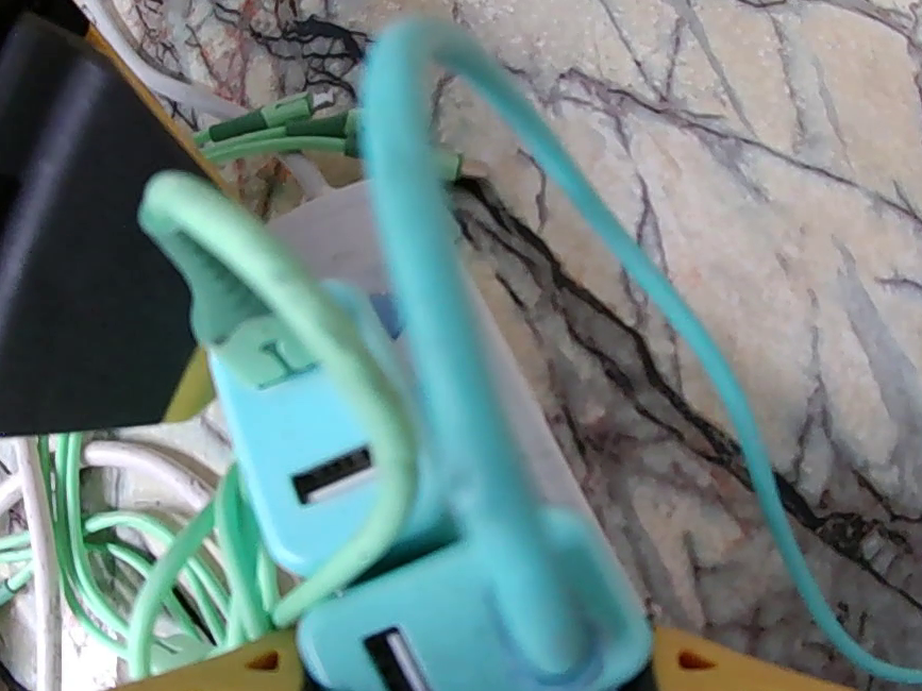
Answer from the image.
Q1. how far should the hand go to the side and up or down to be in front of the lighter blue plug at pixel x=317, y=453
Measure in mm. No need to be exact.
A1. Left 25 millimeters; up 18 millimeters

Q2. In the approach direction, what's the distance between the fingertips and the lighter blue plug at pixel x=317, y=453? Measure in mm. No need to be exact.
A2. 13 millimeters

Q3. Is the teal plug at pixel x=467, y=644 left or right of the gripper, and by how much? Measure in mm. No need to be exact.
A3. Left 4 millimeters

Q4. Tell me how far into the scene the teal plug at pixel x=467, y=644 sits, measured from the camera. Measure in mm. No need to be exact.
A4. 73 millimeters

